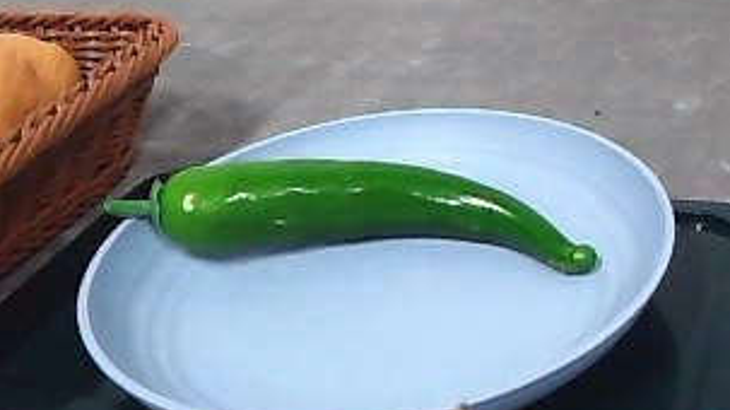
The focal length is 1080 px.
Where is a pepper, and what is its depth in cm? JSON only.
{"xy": [225, 206], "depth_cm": 39.2}
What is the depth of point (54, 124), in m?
0.407
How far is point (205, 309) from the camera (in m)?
0.385
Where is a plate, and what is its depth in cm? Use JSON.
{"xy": [321, 348], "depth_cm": 35.9}
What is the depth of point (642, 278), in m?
0.338
